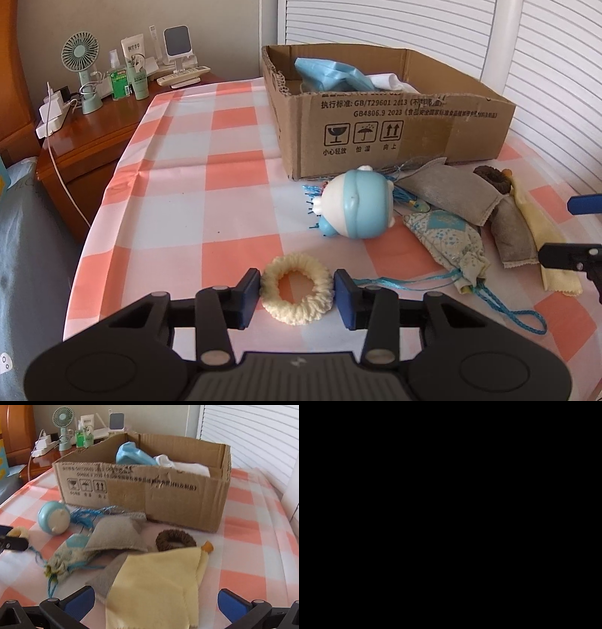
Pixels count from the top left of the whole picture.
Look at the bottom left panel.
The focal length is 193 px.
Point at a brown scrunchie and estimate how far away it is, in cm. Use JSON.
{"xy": [175, 539], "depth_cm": 22.8}
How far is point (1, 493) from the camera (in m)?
0.518
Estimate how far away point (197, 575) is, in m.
0.197
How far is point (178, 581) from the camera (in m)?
0.179
